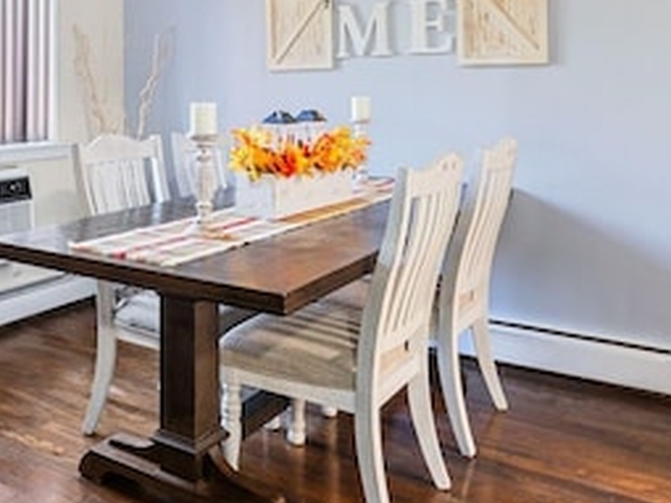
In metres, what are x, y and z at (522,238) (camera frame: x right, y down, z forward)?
(0.76, -0.08, 3.69)

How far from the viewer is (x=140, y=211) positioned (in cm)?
273

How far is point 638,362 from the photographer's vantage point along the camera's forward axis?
11.7ft

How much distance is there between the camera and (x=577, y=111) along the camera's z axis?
3.51 metres

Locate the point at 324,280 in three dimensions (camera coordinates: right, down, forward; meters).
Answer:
(-0.04, 0.06, 1.95)

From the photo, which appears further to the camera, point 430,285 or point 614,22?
point 614,22

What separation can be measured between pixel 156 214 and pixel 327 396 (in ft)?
2.98

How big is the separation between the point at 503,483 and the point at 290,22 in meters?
2.29

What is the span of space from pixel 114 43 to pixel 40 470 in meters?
2.67

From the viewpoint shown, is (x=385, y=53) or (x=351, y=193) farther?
(x=385, y=53)

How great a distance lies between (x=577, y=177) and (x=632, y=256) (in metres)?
0.36

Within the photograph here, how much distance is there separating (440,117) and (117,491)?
2.20 m

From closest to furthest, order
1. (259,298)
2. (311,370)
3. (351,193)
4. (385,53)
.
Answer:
1. (259,298)
2. (311,370)
3. (351,193)
4. (385,53)

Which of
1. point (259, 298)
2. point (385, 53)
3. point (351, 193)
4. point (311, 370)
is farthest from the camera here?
point (385, 53)

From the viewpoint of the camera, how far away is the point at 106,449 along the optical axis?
2.43 m

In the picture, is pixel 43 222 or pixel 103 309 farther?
pixel 43 222

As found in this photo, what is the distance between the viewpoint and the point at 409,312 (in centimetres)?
230

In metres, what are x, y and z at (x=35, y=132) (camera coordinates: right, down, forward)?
(-1.59, -0.62, 3.86)

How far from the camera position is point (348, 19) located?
378 cm

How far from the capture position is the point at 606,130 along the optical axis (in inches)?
137

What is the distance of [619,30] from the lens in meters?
3.40

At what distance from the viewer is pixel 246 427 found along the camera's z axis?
252 centimetres

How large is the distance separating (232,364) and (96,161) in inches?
39.0
